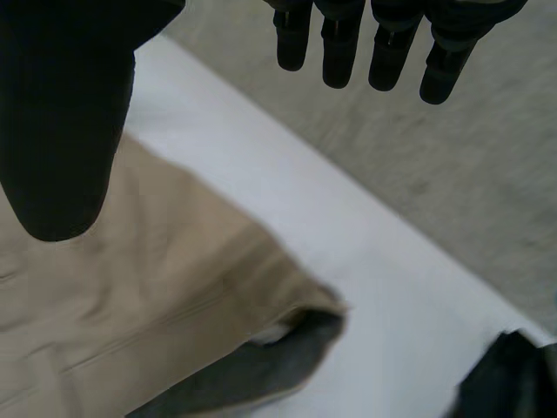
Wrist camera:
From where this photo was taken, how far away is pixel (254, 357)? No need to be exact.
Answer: The depth is 0.28 metres.
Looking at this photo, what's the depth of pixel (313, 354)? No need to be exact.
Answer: Somewhere near 0.31 metres.
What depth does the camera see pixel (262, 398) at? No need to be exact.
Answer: It's about 0.27 metres away.
